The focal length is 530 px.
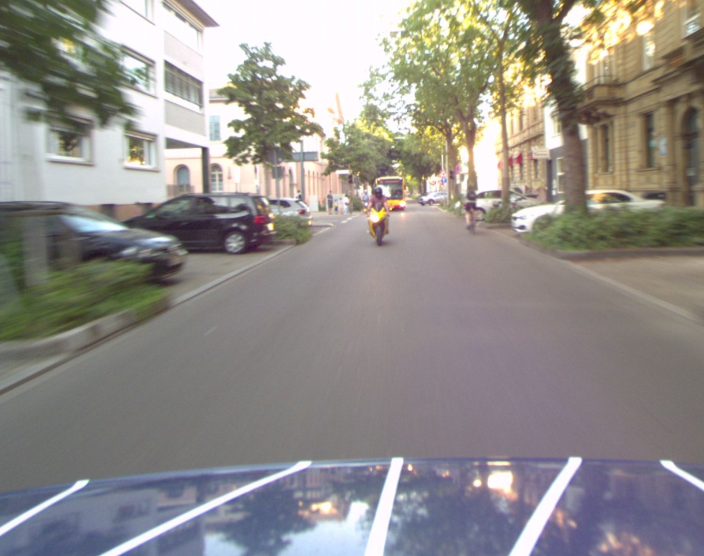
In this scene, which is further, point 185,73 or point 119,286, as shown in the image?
point 185,73

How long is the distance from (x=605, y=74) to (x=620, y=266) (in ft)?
60.1

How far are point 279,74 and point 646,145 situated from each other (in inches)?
582

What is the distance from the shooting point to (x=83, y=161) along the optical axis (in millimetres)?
17488

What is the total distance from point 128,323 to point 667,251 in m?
10.0

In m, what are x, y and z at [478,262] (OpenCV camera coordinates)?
(2.80, -0.37, 11.27)

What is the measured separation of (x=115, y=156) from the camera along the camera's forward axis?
61.9ft

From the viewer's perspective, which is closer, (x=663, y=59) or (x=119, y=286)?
(x=119, y=286)

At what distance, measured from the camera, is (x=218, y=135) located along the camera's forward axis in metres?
38.7

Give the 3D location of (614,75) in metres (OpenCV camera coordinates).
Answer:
(11.78, -8.99, 21.43)

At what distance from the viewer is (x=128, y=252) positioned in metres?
8.83

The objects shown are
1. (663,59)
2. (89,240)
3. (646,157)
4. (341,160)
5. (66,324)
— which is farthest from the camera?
(341,160)

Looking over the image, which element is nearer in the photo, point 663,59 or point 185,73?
point 663,59

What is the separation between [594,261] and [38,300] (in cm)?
917

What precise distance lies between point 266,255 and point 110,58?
28.1ft

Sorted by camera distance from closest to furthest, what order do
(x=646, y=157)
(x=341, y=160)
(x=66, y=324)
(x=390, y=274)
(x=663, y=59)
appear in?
(x=66, y=324) → (x=390, y=274) → (x=663, y=59) → (x=646, y=157) → (x=341, y=160)

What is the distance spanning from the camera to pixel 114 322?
22.3 ft

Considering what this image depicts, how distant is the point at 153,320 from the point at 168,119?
59.5 ft

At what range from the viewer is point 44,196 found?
1543 cm

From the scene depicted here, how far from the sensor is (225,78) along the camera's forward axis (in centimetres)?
1770

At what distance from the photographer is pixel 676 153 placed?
55.9 feet

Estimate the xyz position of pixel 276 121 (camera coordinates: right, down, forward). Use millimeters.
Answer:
(-2523, -5406, 17759)

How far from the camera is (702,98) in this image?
14724mm
